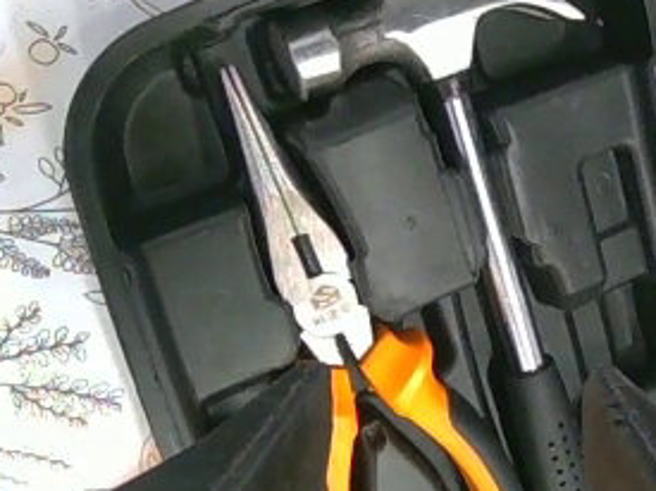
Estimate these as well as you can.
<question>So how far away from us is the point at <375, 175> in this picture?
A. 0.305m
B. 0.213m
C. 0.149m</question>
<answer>B. 0.213m</answer>
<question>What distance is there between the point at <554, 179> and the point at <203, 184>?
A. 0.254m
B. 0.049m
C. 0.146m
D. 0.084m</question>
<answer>D. 0.084m</answer>
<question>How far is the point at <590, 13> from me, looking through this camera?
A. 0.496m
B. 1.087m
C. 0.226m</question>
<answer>C. 0.226m</answer>
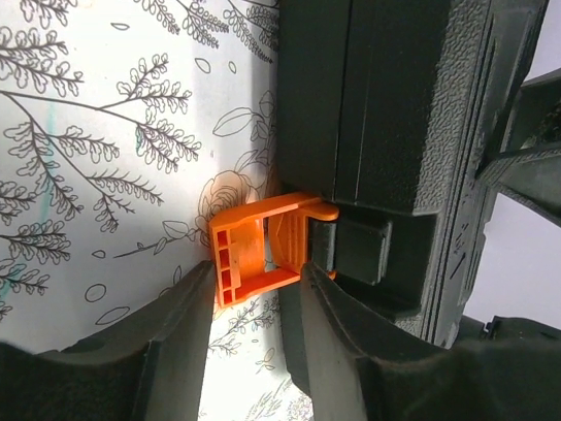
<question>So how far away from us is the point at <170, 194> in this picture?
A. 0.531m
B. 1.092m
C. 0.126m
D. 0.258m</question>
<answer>C. 0.126m</answer>
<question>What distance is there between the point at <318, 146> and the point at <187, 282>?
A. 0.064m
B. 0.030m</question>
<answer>A. 0.064m</answer>
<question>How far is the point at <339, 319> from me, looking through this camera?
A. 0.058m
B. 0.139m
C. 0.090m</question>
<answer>C. 0.090m</answer>
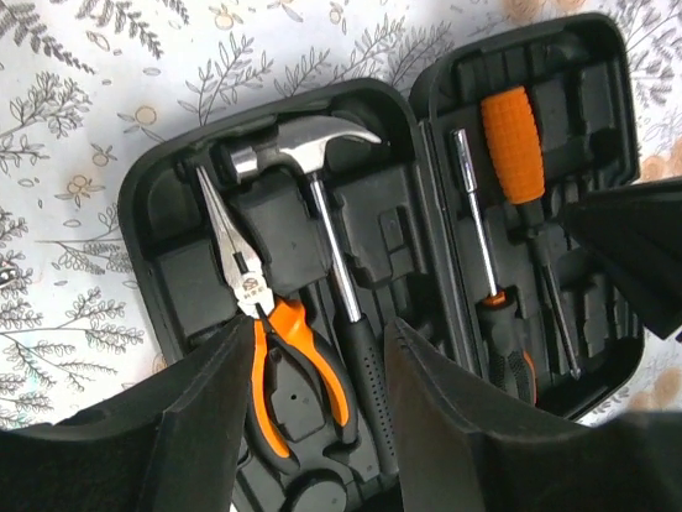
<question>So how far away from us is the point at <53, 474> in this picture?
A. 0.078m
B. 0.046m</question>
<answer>B. 0.046m</answer>
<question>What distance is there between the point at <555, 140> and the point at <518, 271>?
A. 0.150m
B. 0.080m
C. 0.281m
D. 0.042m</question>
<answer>B. 0.080m</answer>
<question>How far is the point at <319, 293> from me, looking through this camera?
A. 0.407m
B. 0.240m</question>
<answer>B. 0.240m</answer>
